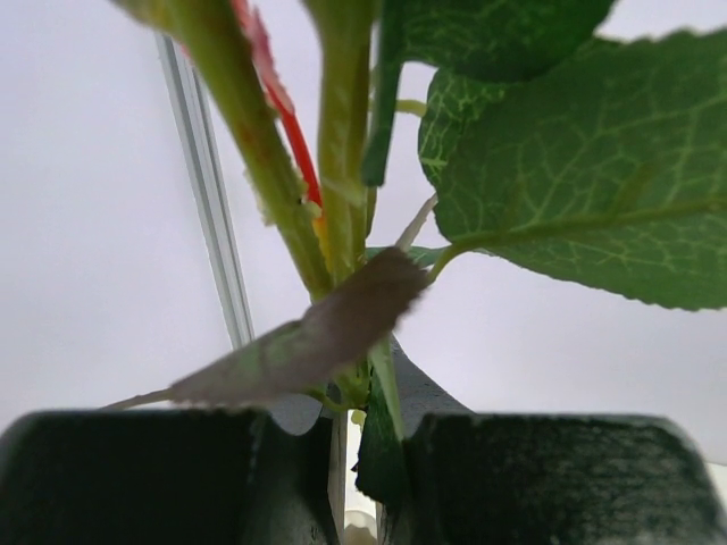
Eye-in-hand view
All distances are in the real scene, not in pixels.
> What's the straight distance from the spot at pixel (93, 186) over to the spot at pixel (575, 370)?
About 65.6 cm.
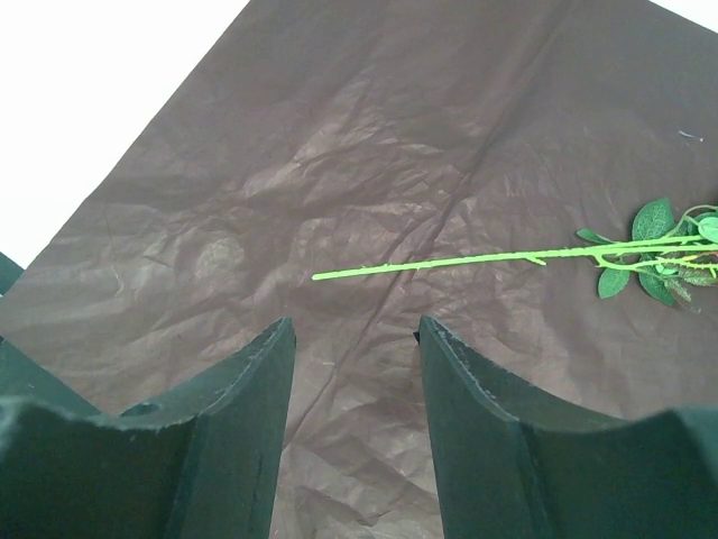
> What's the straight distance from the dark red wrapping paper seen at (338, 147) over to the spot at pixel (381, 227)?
About 8.4 cm.
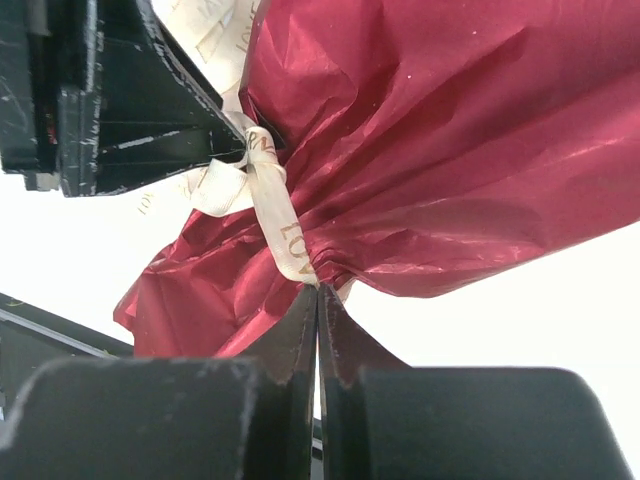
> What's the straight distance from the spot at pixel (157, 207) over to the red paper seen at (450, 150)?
About 23.2 cm.
